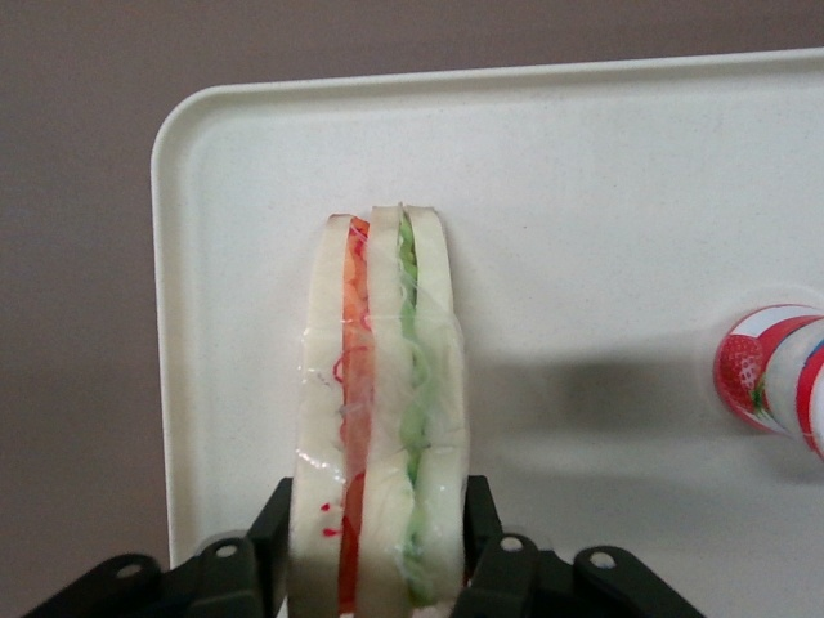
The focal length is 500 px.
<question>How big is the gap between the gripper tips and the small red-and-white cup? Measure in mm. Number only.</question>
<answer>130</answer>
<question>Estimate the camera's range to the sandwich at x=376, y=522. Measure in mm. Number only.</question>
<answer>116</answer>
